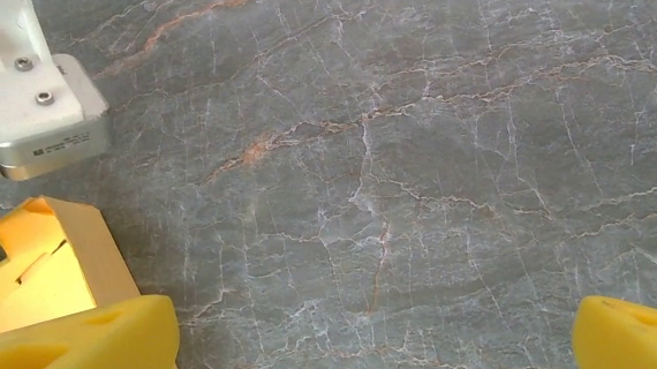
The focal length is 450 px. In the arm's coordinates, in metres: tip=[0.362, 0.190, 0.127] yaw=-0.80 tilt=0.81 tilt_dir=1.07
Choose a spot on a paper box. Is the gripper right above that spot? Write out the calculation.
Paper box: pixel (62, 269)
Going straight down, the gripper lands at: (452, 302)
Gap right in the picture ≈ -0.205 m
Gap up in the picture ≈ 0.016 m
Picture right, in the arm's axes = (cos(yaw), sin(yaw)) = (cos(-0.80), sin(-0.80)) = (0.697, -0.717)
Picture up, in the arm's axes = (-sin(yaw), cos(yaw)) = (0.717, 0.697)
Move = gap right · picture right + gap up · picture up = -0.205 · (0.697, -0.717) + 0.016 · (0.717, 0.697) = (-0.131, 0.158) m
New position = tip + move = (0.362, 0.190) + (-0.131, 0.158) = (0.231, 0.348) m
Distance to move = √((-0.131)² + 0.158²) = 0.205 m
Lined up (within 0.02 m)? 0.205 ≥ 0.02, so no
